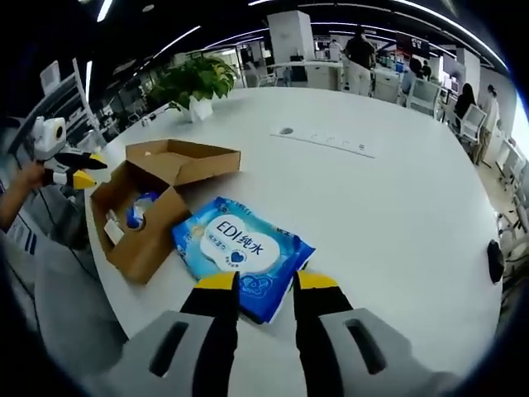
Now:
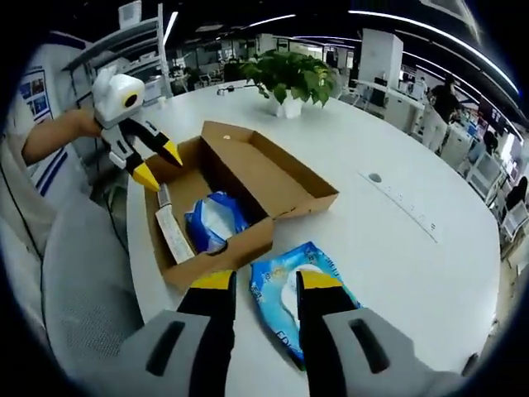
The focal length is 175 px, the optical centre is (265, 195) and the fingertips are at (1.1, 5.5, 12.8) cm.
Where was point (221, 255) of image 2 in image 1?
[147, 229]
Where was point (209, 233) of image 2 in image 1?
[138, 220]
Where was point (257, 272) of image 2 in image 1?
[178, 236]
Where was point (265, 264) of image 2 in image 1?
[182, 226]
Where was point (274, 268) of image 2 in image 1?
[192, 227]
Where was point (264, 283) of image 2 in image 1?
[188, 243]
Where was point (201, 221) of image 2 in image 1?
[133, 216]
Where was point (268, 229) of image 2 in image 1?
[175, 197]
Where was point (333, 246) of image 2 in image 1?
[250, 197]
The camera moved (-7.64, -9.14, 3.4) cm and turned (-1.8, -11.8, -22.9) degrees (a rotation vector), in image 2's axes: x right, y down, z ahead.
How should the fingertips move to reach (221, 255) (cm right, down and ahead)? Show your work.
Match in image 1: (147, 229)
Lens distortion: too large to triangulate
Depth ≈ 20.1 cm
Right of the camera ≈ -5.4 cm
Down from the camera ≈ 7.4 cm
From the fingertips = (right, down, depth) - fingertips = (-5.4, 7.4, 20.1) - (1.1, 5.5, 12.8) = (-6.5, 1.9, 7.3) cm
Would closing now pinch that exact spot? no
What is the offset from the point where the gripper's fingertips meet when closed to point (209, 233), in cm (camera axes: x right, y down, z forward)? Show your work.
Match in image 1: (138, 220)
Lens distortion: too large to triangulate
Depth ≈ 22.8 cm
Right of the camera ≈ -7.7 cm
Down from the camera ≈ 5.3 cm
From the fingertips = (right, down, depth) - fingertips = (-7.7, 5.3, 22.8) - (1.1, 5.5, 12.8) = (-8.8, -0.2, 10.0) cm
Would closing now pinch that exact spot? no
